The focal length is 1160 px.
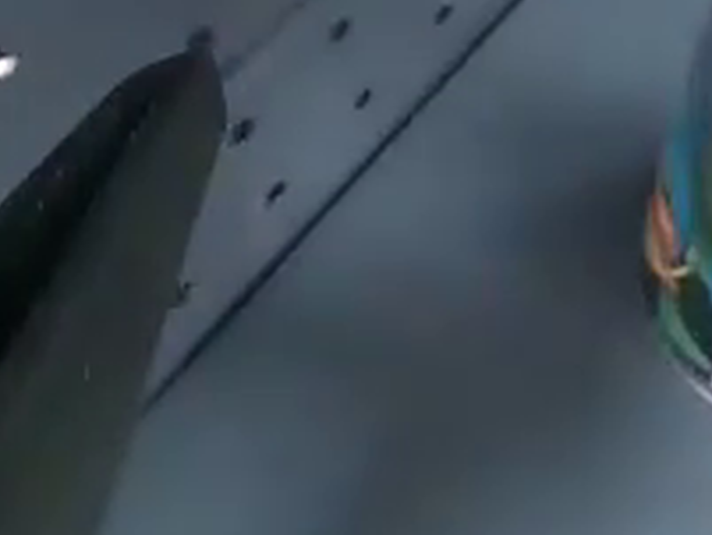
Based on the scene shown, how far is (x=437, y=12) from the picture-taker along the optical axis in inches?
8.67

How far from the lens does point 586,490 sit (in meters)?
0.20

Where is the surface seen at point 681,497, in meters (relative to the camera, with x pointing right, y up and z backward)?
(0.056, -0.040, -0.196)

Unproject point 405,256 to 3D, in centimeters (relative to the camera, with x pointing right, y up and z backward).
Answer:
(1.0, 0.2, -22.3)

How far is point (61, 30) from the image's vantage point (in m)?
0.15

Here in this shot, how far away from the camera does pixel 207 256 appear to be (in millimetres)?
207

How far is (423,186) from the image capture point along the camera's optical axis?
0.747 ft

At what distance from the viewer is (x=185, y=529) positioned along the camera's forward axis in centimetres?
21.0

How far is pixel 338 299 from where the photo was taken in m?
0.22

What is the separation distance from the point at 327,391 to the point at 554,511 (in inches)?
1.81

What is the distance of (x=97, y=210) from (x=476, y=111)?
0.14 meters

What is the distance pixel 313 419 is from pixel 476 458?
30 mm

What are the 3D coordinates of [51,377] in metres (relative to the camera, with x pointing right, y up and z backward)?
(-0.022, -0.008, -0.092)

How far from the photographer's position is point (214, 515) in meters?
0.21

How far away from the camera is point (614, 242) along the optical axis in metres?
0.22

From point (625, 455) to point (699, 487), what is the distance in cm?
1.4
